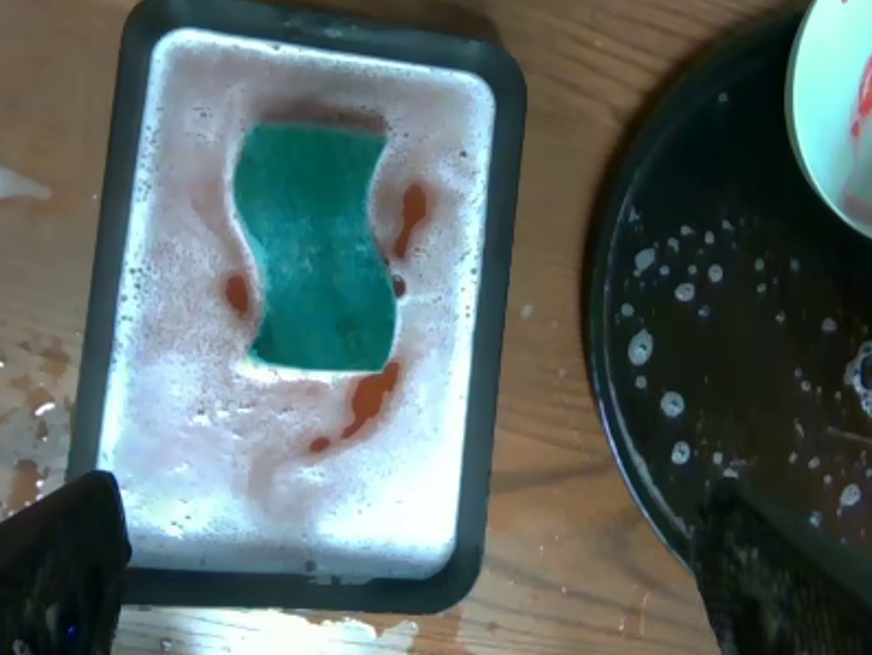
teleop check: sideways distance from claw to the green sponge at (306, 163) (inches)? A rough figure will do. left by 2 in
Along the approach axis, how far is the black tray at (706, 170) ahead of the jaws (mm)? around 309 mm
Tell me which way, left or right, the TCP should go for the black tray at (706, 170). right
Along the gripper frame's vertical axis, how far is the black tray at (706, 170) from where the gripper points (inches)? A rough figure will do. down by 2 in
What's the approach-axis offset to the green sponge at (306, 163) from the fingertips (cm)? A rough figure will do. around 26 cm
